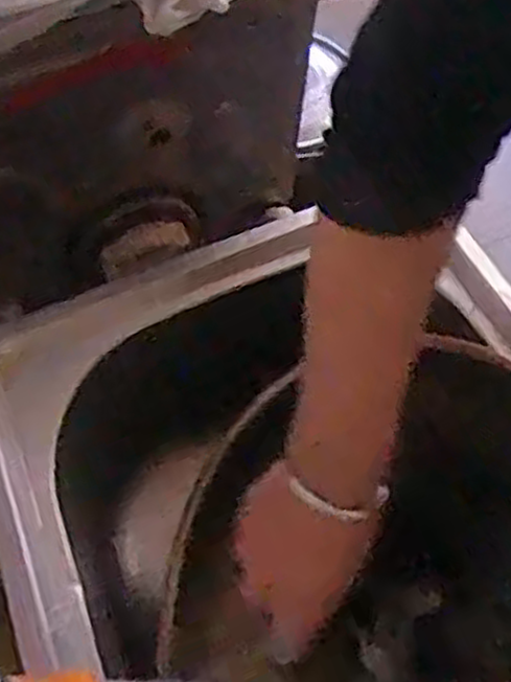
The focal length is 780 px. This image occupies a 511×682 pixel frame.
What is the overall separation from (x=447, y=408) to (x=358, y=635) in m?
0.148

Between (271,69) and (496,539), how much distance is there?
35.5 cm

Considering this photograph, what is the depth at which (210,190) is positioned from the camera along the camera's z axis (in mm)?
638

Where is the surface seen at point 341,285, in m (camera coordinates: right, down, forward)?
(0.045, -0.031, 0.407)

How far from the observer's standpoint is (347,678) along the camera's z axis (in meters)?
0.533

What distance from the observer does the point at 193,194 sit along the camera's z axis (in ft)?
2.080

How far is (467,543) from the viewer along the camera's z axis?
534 mm

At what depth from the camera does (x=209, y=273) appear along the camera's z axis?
0.542 metres

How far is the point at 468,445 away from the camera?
54.0cm

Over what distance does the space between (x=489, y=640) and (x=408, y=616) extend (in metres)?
0.050

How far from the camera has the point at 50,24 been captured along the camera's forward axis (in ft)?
1.354

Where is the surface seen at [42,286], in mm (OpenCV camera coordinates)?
(-169, -48, 643)

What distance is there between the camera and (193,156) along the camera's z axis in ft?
1.978

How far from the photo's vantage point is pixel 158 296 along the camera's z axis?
534 mm

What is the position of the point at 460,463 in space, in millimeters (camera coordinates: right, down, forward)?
(136, 76, 541)
